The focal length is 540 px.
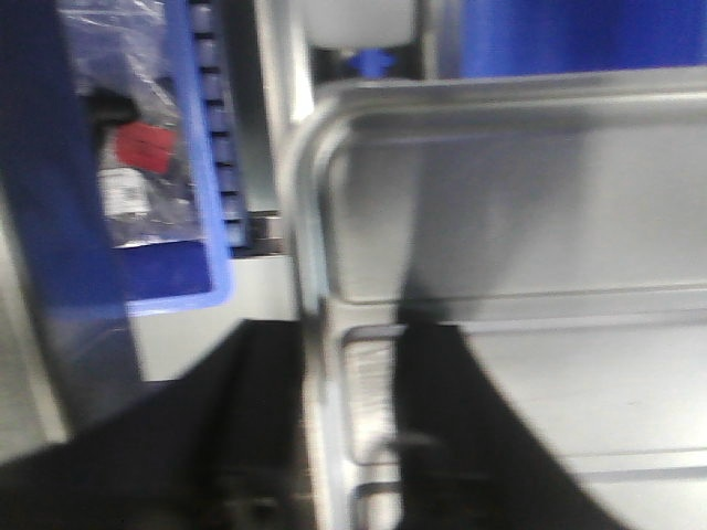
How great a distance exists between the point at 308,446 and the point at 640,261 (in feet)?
0.244

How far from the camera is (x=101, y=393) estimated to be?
10.9 cm

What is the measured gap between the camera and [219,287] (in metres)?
0.608

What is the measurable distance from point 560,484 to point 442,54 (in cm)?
19.6

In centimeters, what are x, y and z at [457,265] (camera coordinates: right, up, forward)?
(2.4, -0.5, 10.8)

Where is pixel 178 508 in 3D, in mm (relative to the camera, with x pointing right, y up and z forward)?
(-18, -30, 60)

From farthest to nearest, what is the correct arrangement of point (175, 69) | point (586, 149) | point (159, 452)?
point (175, 69), point (586, 149), point (159, 452)

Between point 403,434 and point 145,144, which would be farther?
point 145,144

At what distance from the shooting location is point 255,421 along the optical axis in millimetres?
82

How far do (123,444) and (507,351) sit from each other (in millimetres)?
79

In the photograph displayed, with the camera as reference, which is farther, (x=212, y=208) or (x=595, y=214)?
(x=212, y=208)

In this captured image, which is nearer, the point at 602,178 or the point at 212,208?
the point at 602,178

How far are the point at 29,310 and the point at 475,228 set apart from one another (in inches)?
3.14

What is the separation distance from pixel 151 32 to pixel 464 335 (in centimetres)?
59.1

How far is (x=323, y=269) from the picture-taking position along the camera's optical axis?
0.107 metres

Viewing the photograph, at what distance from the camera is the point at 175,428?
0.236 feet

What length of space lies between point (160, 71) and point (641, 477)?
1.997ft

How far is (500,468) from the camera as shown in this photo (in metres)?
0.069

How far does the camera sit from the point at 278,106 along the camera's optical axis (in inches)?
6.03

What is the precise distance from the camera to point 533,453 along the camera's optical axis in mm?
73

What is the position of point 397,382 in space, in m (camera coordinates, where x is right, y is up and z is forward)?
(0.011, -0.026, 0.099)

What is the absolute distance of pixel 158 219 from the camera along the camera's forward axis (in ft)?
2.021

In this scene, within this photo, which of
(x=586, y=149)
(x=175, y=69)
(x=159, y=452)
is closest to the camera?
(x=159, y=452)
